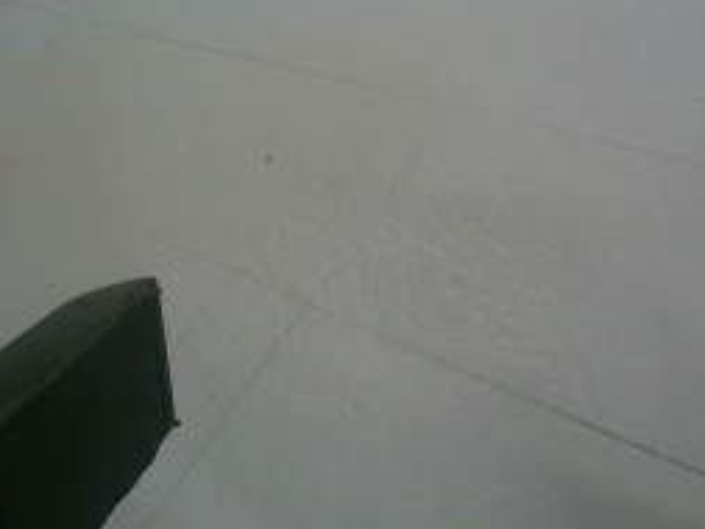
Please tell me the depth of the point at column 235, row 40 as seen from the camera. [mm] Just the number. 276
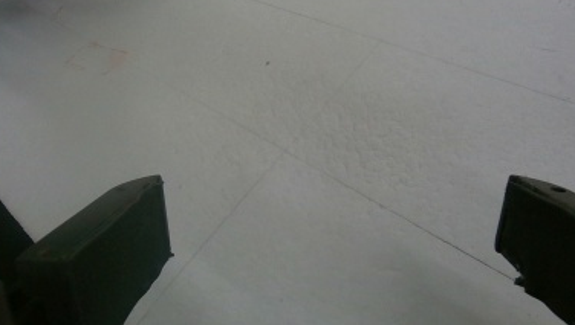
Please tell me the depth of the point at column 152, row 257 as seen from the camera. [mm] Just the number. 79
